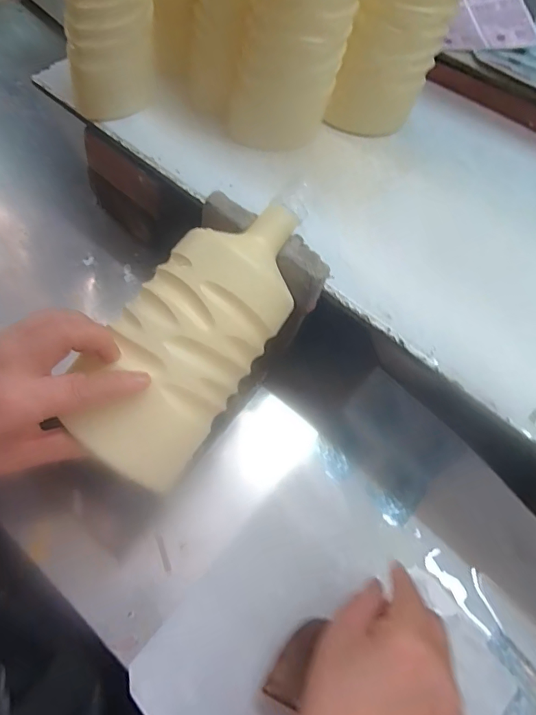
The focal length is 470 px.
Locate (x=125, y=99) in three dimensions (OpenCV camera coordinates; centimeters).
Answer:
(-14.3, -25.9, 41.6)

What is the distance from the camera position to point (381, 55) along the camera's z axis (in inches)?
16.61

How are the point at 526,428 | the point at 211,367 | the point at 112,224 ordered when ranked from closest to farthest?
the point at 211,367 → the point at 526,428 → the point at 112,224

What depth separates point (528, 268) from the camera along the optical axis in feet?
1.444

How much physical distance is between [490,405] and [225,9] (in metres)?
0.403

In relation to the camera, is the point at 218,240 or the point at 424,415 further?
the point at 424,415

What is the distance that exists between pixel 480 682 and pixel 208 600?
0.697 feet

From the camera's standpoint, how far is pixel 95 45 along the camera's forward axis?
36.6cm

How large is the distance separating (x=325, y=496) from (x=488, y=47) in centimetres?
61.3

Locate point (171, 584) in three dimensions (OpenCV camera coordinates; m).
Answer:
(-0.082, 0.175, 0.398)

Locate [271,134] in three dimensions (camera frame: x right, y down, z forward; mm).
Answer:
(2, -233, 453)

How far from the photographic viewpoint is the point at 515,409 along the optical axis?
37.2 centimetres

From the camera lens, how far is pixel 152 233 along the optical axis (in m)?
0.503

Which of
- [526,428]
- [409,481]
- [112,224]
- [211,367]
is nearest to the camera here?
[211,367]

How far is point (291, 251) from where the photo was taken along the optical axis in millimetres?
363

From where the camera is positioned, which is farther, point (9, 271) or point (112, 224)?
point (112, 224)

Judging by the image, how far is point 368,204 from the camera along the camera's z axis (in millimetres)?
452

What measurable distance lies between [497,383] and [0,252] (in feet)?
1.626

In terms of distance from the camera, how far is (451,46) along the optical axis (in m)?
0.596

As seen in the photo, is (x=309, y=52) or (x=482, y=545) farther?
(x=482, y=545)

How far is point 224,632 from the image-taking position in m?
0.396

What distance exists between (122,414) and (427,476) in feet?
0.925

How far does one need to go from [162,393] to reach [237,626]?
0.205 m
